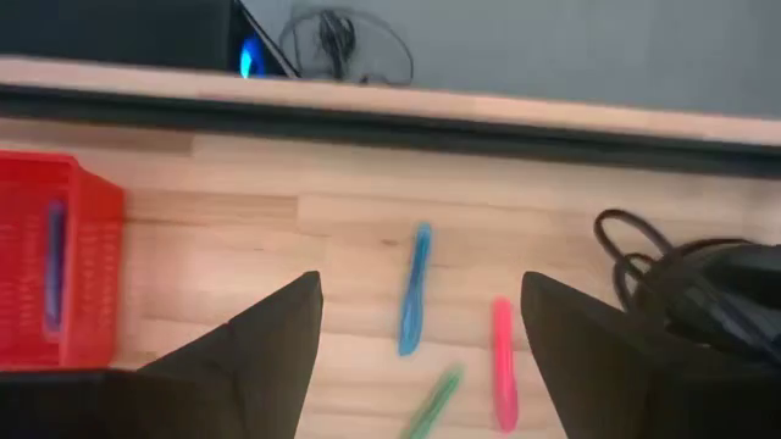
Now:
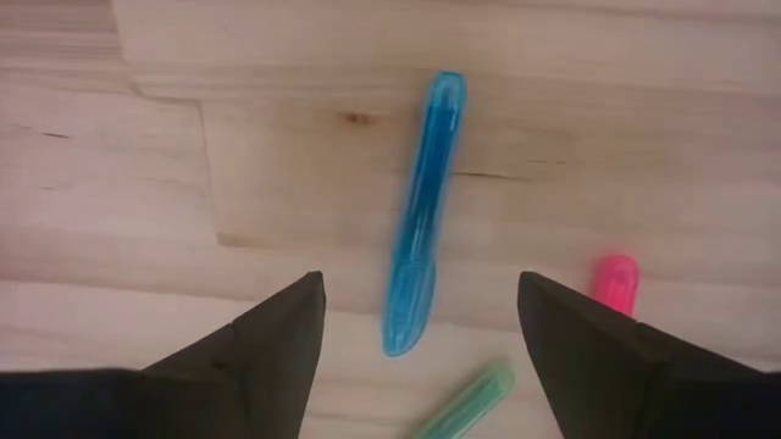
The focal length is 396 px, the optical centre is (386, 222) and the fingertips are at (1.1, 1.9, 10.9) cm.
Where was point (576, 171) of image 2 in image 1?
[481, 263]
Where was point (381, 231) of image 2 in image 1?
[397, 293]
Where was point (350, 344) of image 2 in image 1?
[381, 356]
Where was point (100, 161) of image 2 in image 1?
[274, 260]
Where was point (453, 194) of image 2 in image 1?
[429, 274]
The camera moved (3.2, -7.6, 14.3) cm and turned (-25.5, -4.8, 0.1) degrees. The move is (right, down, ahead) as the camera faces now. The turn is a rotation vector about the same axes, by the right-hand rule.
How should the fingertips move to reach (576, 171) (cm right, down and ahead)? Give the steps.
Same point in image 1: (481, 263)
Lens distortion: small
Without the rotation = (481, 263) rotated by (25.5, 4.8, -0.1) degrees = (524, 79)
Shift in y = 79 - 171 = -92 px
Pixels from centre = 79 - 222 = -143 px
Depth = (focal length · move down - pixels from centre · move ahead) / shift = (396 · (-7.6) - (-143) · 14.3) / (-92) = (-3009.6 - (-2044.9)) / (-92) = -964.7 / (-92) = 10.5 cm
Right of the camera = (x - centre x) · depth / focal length = (576 - 386) · 10.5 / 396 = 5.0 cm
Down from the camera = (y - centre y) · depth / focal length = (171 - 222) · 10.5 / 396 = -1.4 cm
From the fingertips = (right, down, depth) - fingertips = (5.0, -1.4, 10.5) - (1.1, 1.9, 10.9) = (3.9, -3.3, -0.4) cm
Between the fingers? no
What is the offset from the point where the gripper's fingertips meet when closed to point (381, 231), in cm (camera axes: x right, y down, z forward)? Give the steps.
Same point in image 1: (397, 293)
Lens distortion: small
Without the rotation = (397, 293) rotated by (25.5, 4.8, -0.1) degrees = (431, 113)
Shift in y = 113 - 231 = -118 px
Pixels from centre = 113 - 222 = -109 px
Depth = (focal length · move down - pixels from centre · move ahead) / shift = (396 · (-7.6) - (-109) · 14.3) / (-118) = (-3009.6 - (-1558.7)) / (-118) = -1450.9 / (-118) = 12.3 cm
Right of the camera = (x - centre x) · depth / focal length = (381 - 386) · 12.3 / 396 = -0.2 cm
Down from the camera = (y - centre y) · depth / focal length = (231 - 222) · 12.3 / 396 = 0.3 cm
From the fingertips = (right, down, depth) - fingertips = (-0.2, 0.3, 12.3) - (1.1, 1.9, 10.9) = (-1.3, -1.6, 1.4) cm
Between the fingers? no
